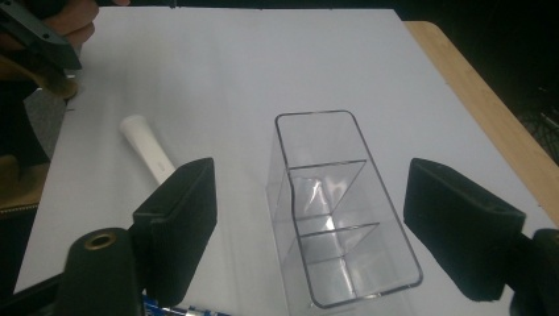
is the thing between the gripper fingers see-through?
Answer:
Yes, it's see-through.
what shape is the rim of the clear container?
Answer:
A rounded rectangle
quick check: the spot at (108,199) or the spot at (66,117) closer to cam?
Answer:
spot at (108,199)
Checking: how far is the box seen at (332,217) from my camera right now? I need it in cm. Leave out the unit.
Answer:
27.7
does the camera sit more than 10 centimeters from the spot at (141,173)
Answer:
Yep
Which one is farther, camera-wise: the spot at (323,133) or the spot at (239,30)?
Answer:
spot at (239,30)
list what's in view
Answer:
A clear divided container, a white cylindrical object, something blue and shiny at the bottom edge, a white-topped table, black gripper fingers, and part of a person's hand at the top left.
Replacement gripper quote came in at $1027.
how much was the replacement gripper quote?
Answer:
The quote was $1027.
